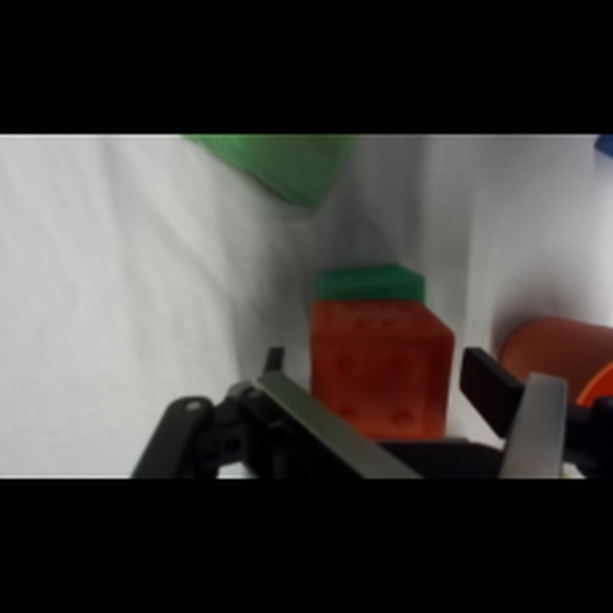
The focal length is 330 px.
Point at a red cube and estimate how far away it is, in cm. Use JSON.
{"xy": [381, 373], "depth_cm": 12.6}
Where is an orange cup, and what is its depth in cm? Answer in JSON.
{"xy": [548, 348], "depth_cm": 19.6}
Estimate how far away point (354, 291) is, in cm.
17.5
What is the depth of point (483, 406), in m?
0.129
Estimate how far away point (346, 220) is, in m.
0.216
